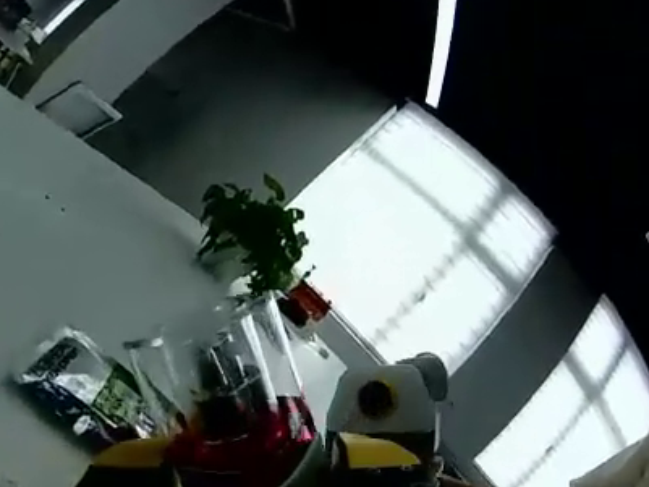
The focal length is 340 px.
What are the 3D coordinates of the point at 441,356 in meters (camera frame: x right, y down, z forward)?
(0.881, 0.789, 2.315)

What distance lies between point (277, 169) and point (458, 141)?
1.571 meters

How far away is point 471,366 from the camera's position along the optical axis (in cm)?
222.8

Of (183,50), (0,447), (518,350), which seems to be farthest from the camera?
(183,50)

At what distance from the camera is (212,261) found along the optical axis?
963 mm

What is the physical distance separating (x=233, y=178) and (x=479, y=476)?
3111 millimetres

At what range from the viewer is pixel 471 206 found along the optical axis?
2566 millimetres

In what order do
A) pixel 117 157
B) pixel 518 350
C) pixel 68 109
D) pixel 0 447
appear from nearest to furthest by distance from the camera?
1. pixel 0 447
2. pixel 68 109
3. pixel 518 350
4. pixel 117 157

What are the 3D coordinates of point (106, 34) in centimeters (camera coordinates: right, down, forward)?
(-151.7, -166.8, 185.0)

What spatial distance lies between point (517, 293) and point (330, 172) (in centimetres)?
175.9

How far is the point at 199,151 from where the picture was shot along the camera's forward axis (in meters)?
2.805

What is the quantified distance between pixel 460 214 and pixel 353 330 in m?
1.230

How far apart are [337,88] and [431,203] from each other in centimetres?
131.8

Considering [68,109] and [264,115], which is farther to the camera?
[264,115]

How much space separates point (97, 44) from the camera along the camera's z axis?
185.3cm

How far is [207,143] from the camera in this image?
2.820m

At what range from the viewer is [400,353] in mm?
2358

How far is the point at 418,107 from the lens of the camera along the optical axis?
2835 millimetres

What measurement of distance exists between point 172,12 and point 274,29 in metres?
1.286

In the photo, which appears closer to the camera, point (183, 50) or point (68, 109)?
point (68, 109)

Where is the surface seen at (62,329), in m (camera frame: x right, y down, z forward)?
(-0.231, 0.073, 0.233)

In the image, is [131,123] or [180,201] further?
[131,123]

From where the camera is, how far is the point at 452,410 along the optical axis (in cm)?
215.7
